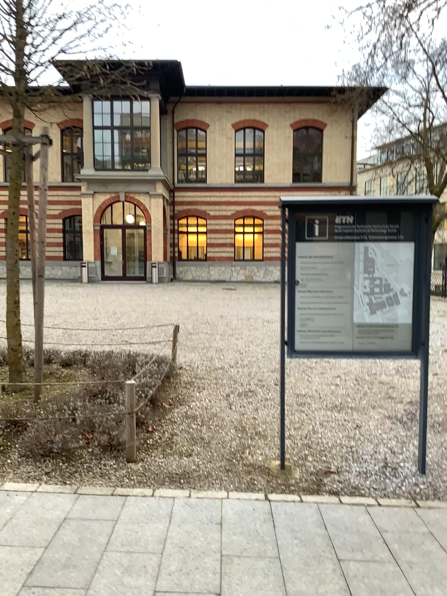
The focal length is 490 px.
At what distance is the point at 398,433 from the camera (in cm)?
426

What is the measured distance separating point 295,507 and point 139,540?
39.3 inches

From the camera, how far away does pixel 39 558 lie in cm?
241

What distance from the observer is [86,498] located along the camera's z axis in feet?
10.1

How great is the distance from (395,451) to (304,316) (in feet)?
4.50

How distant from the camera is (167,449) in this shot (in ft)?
12.7

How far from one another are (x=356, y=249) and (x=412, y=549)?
6.31 feet

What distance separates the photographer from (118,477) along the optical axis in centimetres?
336

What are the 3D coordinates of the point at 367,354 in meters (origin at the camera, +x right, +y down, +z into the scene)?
(1.05, 0.45, 3.56)

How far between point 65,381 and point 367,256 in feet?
10.2

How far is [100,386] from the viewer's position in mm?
4828

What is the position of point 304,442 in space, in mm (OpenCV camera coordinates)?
(688, 1259, 4117)

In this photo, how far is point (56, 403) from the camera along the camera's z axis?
4344 millimetres

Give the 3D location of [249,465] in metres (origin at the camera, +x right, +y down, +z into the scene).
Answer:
(0.20, 1.29, 3.65)

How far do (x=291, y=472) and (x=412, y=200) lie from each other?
212cm

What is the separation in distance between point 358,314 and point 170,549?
2.02m

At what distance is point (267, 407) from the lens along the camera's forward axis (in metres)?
4.84

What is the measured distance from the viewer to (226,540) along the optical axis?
2.64 metres
